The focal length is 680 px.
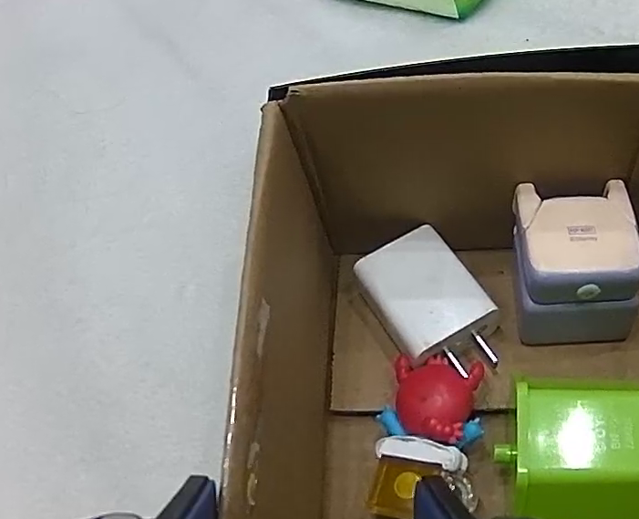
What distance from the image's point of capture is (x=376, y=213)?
0.836 ft

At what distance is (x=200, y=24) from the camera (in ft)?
1.390

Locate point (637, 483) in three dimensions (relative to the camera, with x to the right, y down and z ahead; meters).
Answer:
(0.093, 0.063, 0.174)

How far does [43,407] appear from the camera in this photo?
29.7 cm

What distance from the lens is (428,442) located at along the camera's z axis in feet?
0.700

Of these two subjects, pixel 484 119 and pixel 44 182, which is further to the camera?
pixel 44 182

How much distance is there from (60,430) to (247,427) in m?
0.163

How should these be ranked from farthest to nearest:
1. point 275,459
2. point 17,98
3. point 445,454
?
point 17,98
point 445,454
point 275,459

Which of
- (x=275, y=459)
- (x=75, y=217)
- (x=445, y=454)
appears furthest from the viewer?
(x=75, y=217)

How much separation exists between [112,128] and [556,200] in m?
0.268

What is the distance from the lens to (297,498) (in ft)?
0.656

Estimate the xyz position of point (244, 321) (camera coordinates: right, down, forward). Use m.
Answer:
(-0.019, 0.016, 0.173)

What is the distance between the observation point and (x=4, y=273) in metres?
0.349

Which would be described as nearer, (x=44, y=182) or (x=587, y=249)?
(x=587, y=249)

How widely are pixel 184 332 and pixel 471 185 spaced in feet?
0.467

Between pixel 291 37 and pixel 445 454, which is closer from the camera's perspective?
pixel 445 454

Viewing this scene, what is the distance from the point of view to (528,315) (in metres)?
0.228

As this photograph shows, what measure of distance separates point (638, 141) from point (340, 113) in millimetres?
101

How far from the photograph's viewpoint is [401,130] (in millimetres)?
219

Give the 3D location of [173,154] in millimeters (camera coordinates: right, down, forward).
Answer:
(-79, -58, 362)

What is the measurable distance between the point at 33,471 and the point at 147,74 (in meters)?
0.250

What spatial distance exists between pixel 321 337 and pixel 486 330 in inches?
2.38

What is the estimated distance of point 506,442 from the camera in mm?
231
